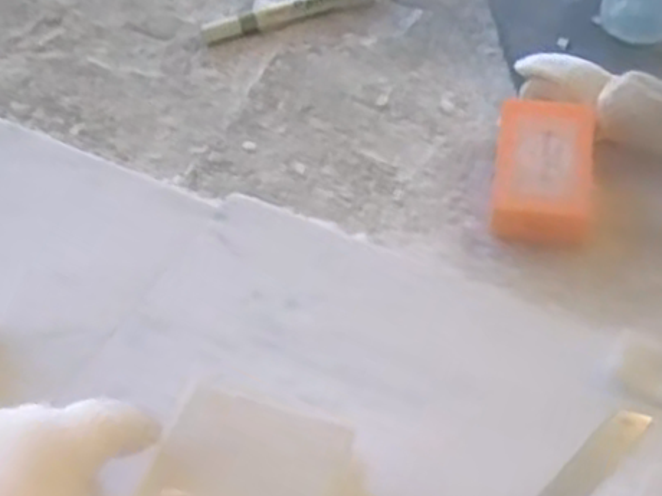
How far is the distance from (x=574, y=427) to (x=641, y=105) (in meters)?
0.224

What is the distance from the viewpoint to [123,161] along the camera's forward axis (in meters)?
0.656

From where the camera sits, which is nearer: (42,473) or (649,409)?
(42,473)

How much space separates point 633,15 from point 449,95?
156 millimetres

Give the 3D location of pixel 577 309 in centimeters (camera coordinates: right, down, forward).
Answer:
(14.1, 3.5, 55.4)

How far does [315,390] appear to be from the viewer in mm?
527

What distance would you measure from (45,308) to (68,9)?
311 mm

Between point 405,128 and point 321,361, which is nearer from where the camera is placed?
point 321,361

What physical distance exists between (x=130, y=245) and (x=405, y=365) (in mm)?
184

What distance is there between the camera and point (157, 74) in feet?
2.353

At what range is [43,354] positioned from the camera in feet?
1.781

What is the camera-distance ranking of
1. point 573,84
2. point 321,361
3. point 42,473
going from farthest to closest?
point 573,84 → point 321,361 → point 42,473

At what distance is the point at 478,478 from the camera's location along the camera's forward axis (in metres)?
0.484

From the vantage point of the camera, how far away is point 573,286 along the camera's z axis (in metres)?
0.567

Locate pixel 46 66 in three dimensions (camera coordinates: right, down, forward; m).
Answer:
(-0.211, -0.135, 0.727)

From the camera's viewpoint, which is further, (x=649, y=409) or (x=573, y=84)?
(x=573, y=84)

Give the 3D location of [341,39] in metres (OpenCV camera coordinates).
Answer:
(0.008, -0.157, 0.730)

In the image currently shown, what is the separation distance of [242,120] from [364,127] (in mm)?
86

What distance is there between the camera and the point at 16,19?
2.500 ft

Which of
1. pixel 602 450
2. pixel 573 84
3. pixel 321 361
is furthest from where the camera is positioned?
pixel 573 84

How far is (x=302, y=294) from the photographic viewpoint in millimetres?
569

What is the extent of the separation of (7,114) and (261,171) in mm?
190

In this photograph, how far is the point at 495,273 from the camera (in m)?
0.578
